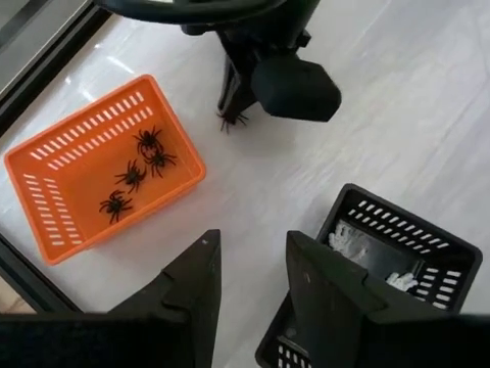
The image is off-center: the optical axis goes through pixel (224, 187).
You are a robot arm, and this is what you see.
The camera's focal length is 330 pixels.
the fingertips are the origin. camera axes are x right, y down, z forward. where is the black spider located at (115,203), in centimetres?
(-11.8, -0.2, 21.8)
